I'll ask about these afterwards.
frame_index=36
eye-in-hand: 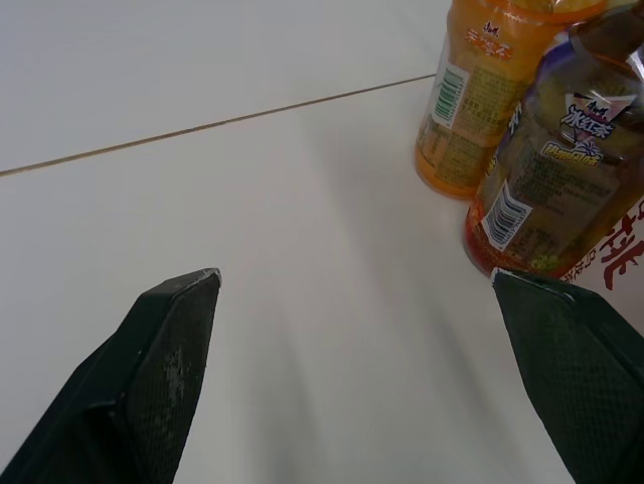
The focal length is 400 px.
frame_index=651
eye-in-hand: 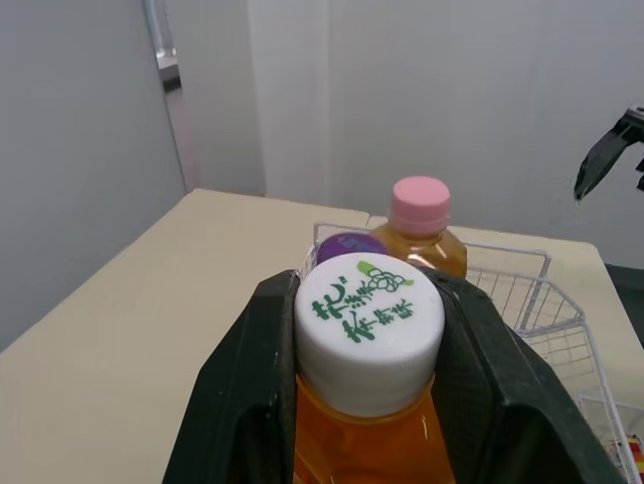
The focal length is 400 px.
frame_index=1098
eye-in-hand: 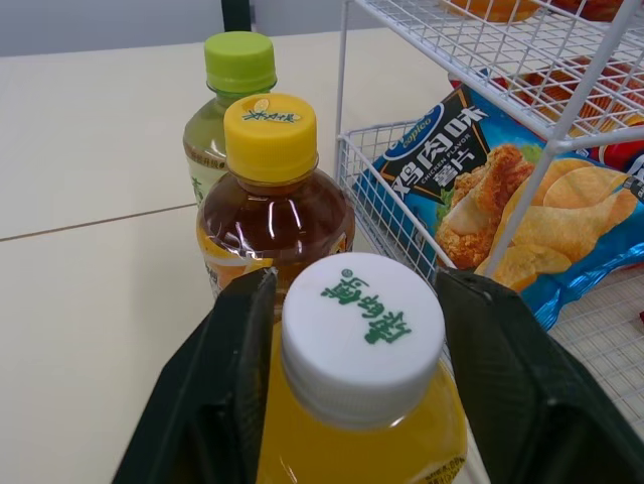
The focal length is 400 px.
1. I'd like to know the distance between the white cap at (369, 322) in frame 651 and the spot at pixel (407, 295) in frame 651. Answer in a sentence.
I get 1.1 cm.
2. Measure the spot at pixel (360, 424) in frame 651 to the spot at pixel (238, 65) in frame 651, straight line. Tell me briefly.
Roughly 90.9 cm in a straight line.
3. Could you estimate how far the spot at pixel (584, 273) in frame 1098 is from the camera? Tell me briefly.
18.7 cm.
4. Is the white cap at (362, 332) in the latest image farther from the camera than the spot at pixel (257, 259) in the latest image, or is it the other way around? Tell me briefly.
The spot at pixel (257, 259) in the latest image.
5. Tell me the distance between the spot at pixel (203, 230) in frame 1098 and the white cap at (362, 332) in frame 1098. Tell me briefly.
roughly 8.8 cm
